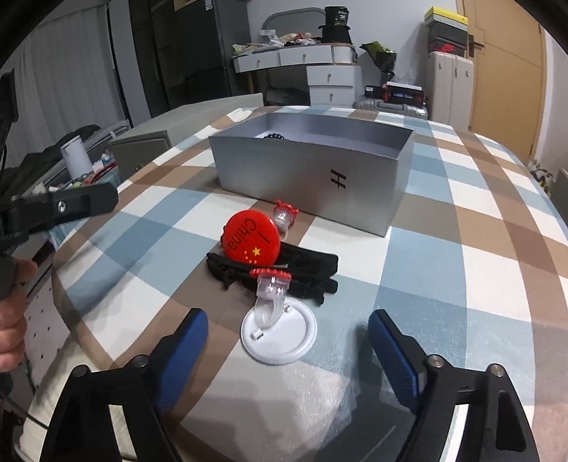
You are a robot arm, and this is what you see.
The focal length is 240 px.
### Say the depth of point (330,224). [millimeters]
190 mm

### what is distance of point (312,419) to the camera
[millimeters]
83 mm

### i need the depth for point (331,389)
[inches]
3.7 in

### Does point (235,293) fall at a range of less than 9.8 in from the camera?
yes

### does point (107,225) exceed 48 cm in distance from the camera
no

